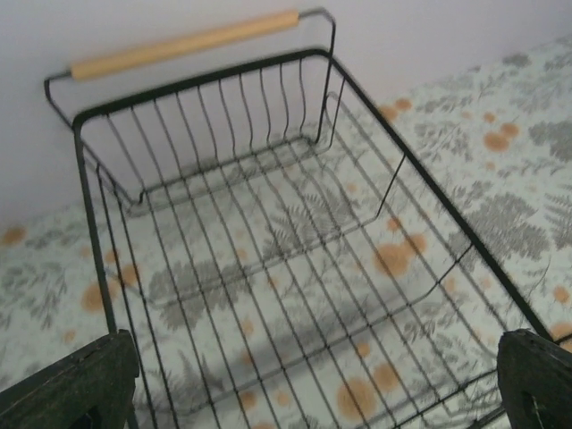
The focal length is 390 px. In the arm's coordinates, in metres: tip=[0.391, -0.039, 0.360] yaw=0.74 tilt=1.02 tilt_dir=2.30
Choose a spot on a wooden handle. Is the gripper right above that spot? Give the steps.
Wooden handle: pixel (91, 69)
Spot straight below the gripper: below the picture
Gap right in the picture ≈ -0.220 m
Gap up in the picture ≈ 0.309 m
Picture right, in the arm's axes = (cos(yaw), sin(yaw)) = (cos(0.74), sin(0.74)) = (0.738, 0.674)
Picture up, in the arm's axes = (-sin(yaw), cos(yaw)) = (-0.674, 0.738)
Move = gap right × picture right + gap up × picture up = -0.220 × (0.738, 0.674) + 0.309 × (-0.674, 0.738) = (-0.371, 0.080) m
Goal = tip + move = (0.391, -0.039) + (-0.371, 0.080) = (0.020, 0.041) m
Distance to move = √((-0.371)² + 0.080²) = 0.380 m
Lined up (within 0.02 m)? 0.380 ≥ 0.02, so no
